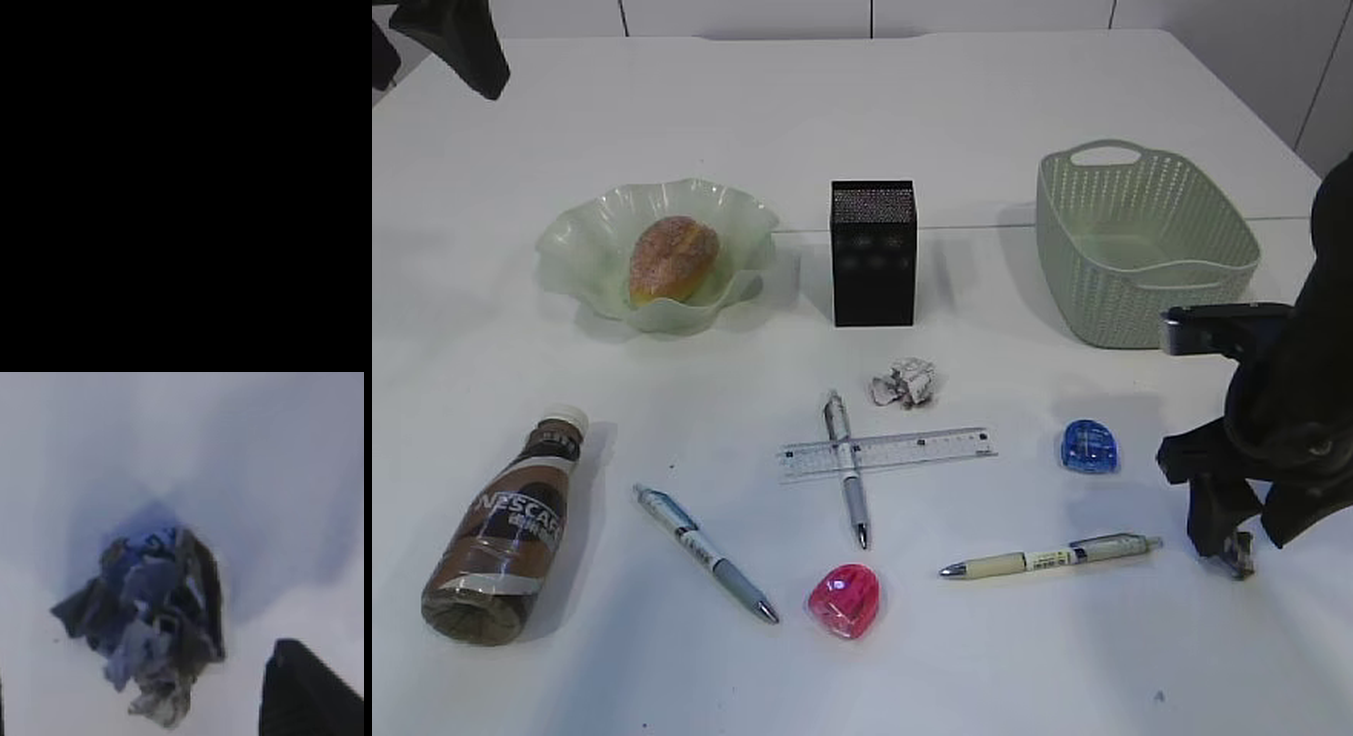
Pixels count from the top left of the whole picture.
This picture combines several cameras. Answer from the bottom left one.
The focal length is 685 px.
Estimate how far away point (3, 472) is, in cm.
13.2
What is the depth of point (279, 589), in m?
0.138
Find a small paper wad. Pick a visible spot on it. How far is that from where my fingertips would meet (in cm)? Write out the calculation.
Where the fingertips would meet: at (126, 661), depth ≈ 12.1 cm
Small paper wad: at (147, 620), depth ≈ 12.0 cm
Ahead = object depth − fingertip depth = 12.0 − 12.1 = -0.1 cm
Right of the fingertips ≈ 0.4 cm
Down from the fingertips ≈ -0.7 cm
Distance = √(ahead² + right² + down²) = √((-0.1)² + 0.4² + (-0.7)²) = 0.8 cm
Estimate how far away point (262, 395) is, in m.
0.124
